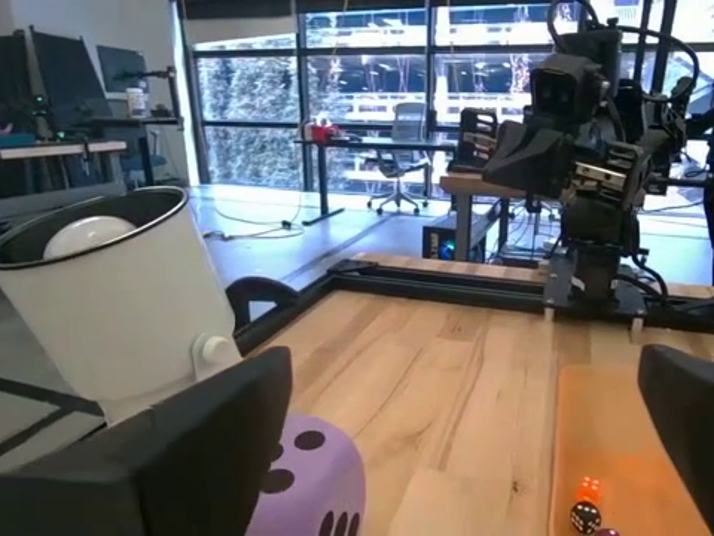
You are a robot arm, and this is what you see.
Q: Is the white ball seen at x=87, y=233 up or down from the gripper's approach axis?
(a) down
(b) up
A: a
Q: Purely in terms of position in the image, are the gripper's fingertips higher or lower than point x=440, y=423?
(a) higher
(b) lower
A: a
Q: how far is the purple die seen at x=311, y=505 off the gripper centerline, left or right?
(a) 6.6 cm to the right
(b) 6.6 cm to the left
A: b
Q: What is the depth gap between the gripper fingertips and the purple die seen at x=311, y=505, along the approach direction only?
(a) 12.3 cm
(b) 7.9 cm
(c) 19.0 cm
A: b
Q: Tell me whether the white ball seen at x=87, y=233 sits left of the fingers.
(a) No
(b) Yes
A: b
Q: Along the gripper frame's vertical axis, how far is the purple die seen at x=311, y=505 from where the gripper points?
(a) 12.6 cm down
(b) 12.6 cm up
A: a
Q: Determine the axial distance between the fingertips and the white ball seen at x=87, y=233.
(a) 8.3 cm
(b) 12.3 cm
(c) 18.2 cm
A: c
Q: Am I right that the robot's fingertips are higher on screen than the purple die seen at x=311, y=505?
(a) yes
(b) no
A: a
